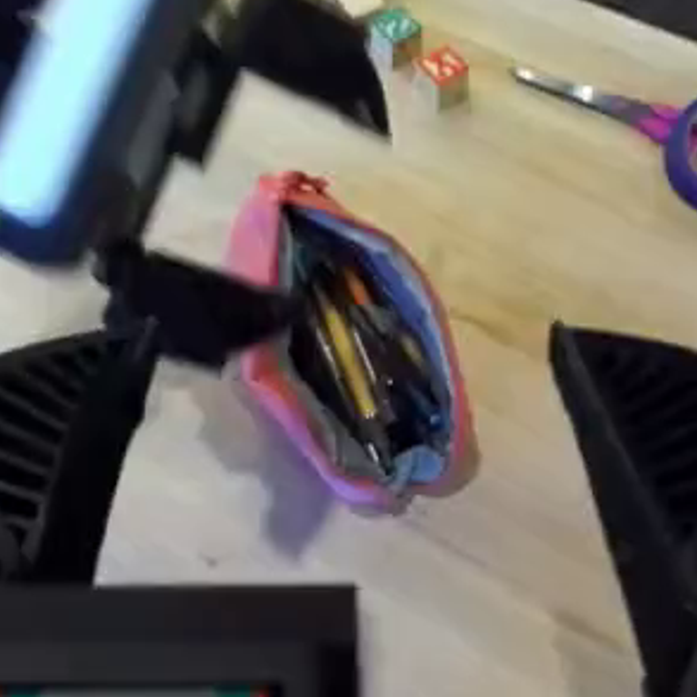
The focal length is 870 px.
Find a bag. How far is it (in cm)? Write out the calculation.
Pixel: (300, 231)
Opposite edges: (234, 226), (468, 476)
Span in pixels = √((468 - 234)² + (476 - 226)²) = 342 px
Real span ≈ 22.1 cm
Depth = focal length · real span / span in pixels = 870 · 22.1 / 342 = 56.2 cm
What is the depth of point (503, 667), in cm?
48.2
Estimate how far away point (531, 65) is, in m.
0.693
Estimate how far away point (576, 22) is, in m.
0.713
